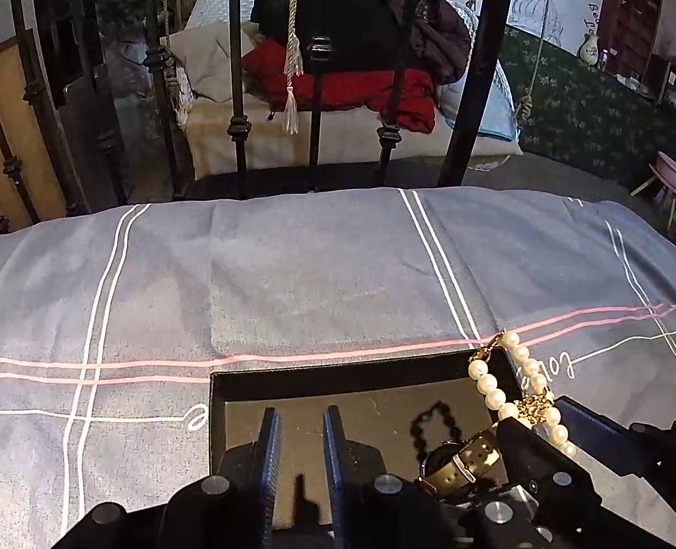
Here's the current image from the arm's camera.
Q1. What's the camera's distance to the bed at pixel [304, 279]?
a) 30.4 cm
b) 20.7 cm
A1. a

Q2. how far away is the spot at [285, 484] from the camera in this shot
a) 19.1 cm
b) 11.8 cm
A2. a

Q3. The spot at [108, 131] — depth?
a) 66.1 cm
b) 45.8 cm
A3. b

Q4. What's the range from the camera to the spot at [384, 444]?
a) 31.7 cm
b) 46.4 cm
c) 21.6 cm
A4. c

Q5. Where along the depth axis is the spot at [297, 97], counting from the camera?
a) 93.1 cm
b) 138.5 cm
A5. a

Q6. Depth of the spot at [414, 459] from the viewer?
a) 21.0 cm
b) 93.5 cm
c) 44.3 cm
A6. a

